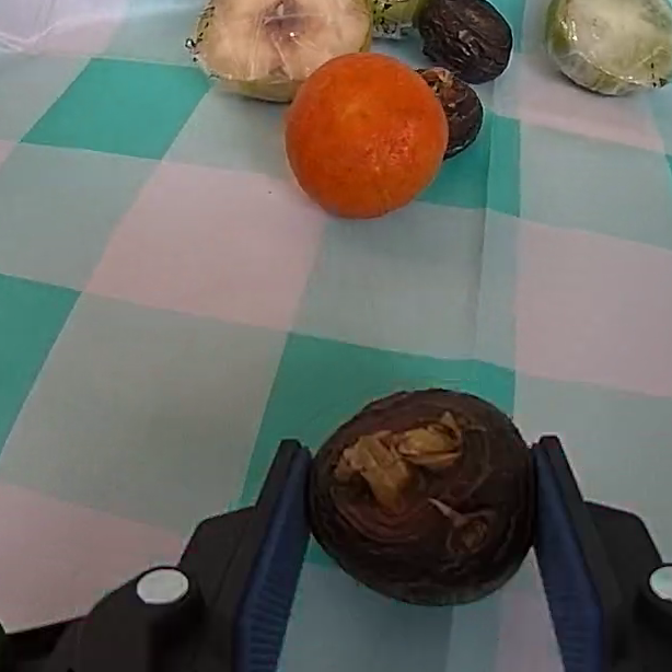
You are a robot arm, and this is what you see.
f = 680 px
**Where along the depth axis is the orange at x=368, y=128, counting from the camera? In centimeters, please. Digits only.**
16.7

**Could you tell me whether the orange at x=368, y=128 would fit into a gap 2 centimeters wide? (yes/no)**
no

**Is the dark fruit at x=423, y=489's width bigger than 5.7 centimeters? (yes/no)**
no

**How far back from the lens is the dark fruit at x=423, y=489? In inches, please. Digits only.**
4.1

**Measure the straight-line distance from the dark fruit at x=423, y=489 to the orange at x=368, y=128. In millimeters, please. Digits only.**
97

